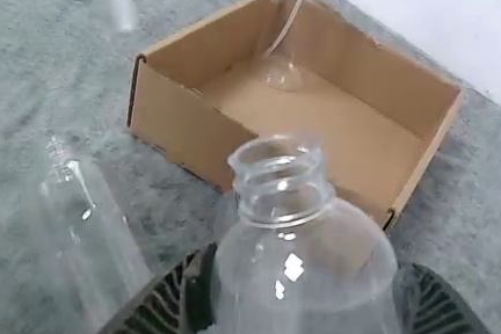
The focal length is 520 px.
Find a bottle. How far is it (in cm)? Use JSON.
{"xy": [307, 321], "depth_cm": 11.6}
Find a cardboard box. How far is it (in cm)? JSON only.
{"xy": [379, 110], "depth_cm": 38.6}
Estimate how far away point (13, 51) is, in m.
0.303
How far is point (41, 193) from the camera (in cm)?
24.5
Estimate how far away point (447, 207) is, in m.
0.337
